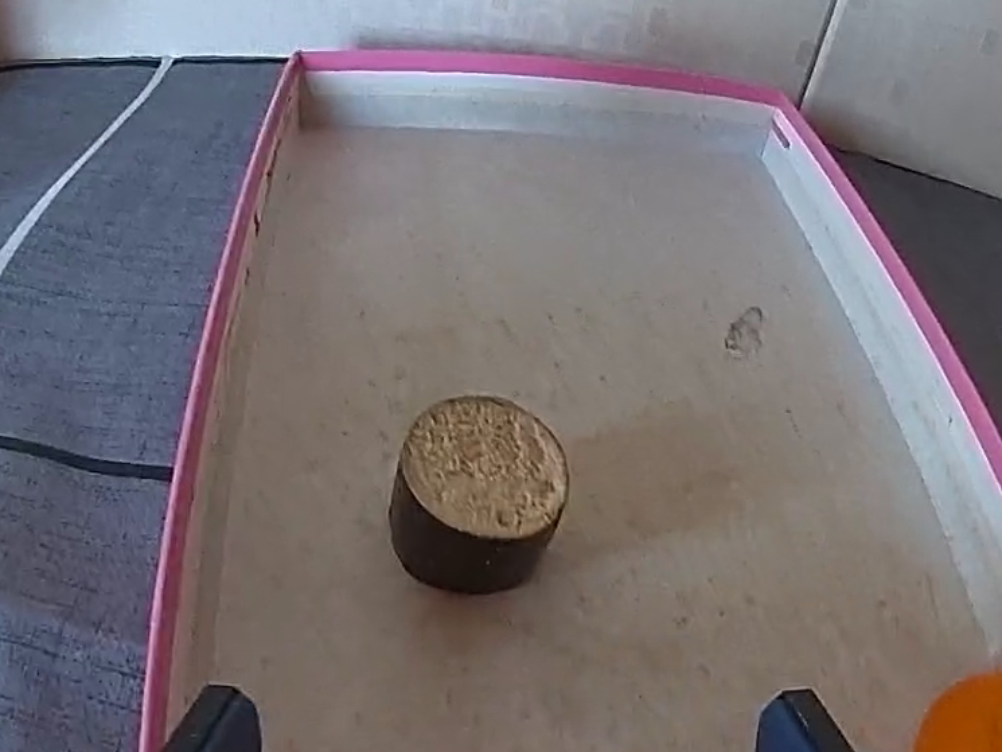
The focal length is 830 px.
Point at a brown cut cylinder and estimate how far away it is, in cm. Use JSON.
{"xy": [479, 480], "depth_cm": 15.9}
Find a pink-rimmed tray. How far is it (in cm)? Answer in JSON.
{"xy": [643, 256], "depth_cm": 25.1}
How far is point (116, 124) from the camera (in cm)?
27.1
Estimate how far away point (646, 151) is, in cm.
29.1
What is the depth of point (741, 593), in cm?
18.1
